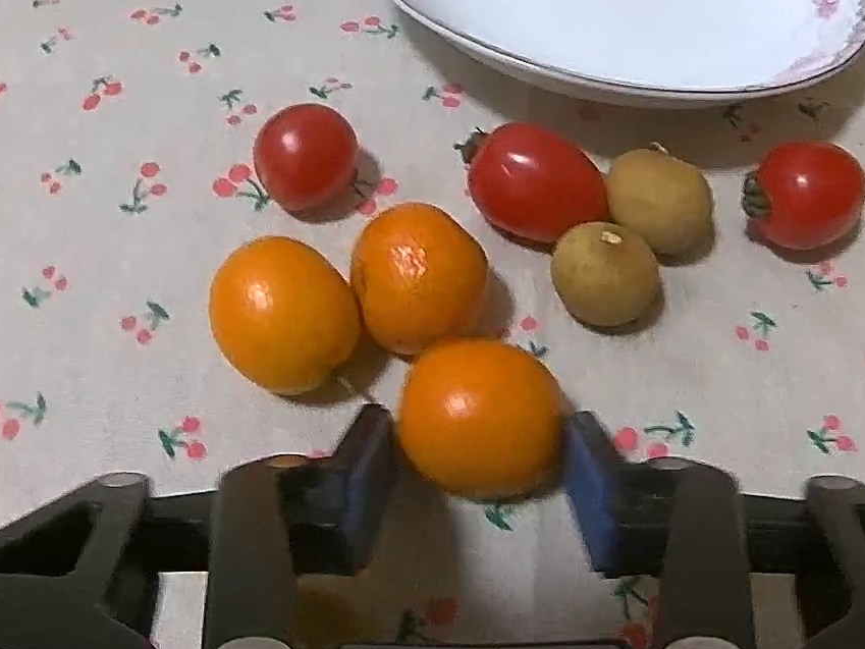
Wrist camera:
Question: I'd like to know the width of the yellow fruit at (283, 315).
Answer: roughly 3.5 cm

